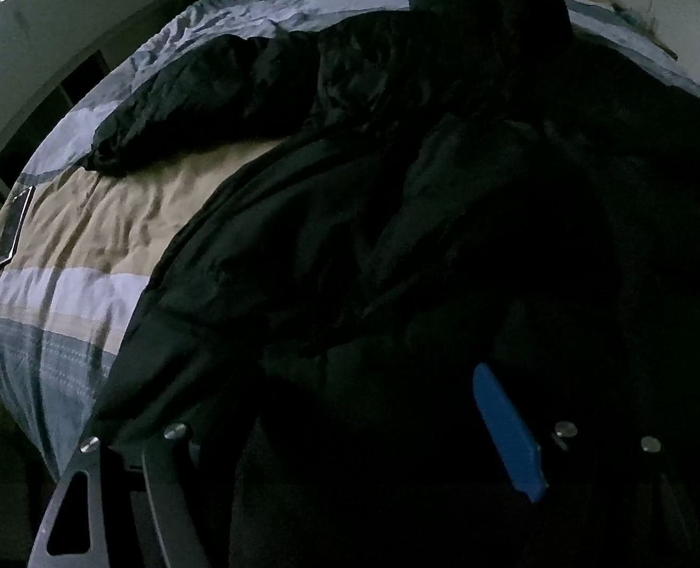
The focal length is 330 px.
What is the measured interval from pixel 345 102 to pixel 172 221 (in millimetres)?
183

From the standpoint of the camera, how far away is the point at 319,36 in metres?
0.323

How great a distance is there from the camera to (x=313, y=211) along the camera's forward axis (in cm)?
15.7

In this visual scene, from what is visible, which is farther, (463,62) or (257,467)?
(463,62)

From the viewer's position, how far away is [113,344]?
209 millimetres

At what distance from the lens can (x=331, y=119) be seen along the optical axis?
222mm

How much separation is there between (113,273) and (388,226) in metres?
0.264

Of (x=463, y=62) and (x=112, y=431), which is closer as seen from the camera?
(x=112, y=431)

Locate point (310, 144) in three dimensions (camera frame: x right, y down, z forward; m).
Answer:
(-0.025, -0.085, 0.187)

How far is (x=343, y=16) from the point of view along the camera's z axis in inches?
18.85

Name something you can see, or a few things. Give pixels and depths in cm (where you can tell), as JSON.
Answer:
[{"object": "striped bed", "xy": [82, 248]}, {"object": "big black padded coat", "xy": [428, 183], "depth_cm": 15.2}]

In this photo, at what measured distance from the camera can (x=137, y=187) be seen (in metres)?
0.295

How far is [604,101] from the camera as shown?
221 mm

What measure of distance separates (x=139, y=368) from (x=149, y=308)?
0.040 metres

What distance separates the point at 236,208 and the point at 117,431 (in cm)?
13.5

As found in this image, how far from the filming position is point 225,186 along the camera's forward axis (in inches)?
7.46

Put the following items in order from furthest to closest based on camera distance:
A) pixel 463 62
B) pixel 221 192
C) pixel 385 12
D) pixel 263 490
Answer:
pixel 385 12
pixel 463 62
pixel 221 192
pixel 263 490

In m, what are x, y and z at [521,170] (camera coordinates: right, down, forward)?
(0.085, -0.056, 0.139)
